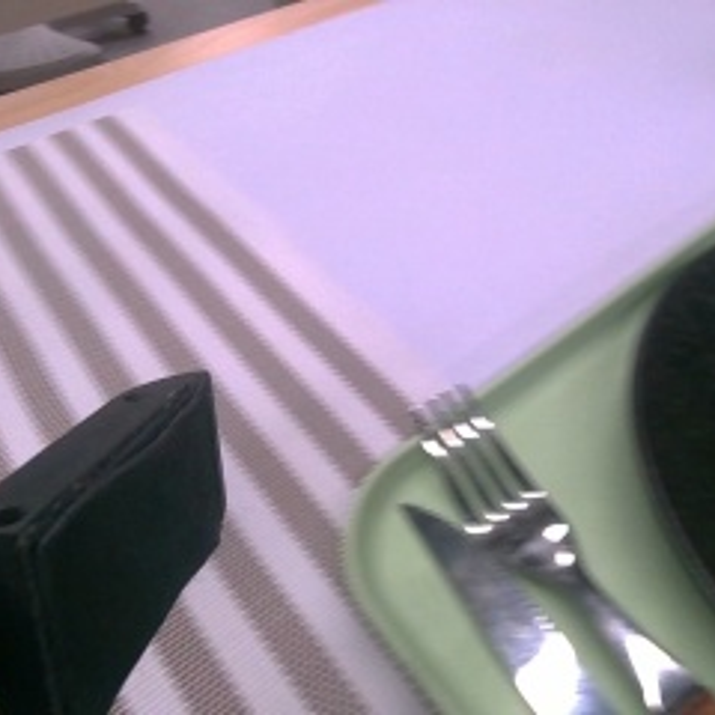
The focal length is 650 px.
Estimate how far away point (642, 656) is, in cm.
16.3
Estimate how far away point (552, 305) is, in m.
0.254
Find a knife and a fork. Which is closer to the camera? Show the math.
Knife: at (531, 647), depth ~ 16.4 cm
Fork: at (513, 522), depth ~ 18.7 cm
Comparison: 16.4 < 18.7
Closer: knife
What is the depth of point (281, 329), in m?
0.246
